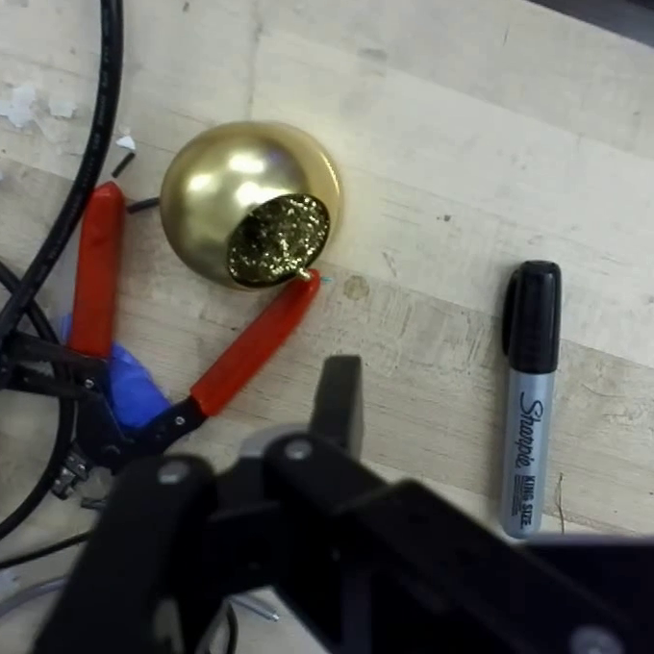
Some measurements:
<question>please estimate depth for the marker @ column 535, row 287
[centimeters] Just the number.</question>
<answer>31.4</answer>
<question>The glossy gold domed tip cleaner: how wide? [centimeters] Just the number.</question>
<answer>6.9</answer>
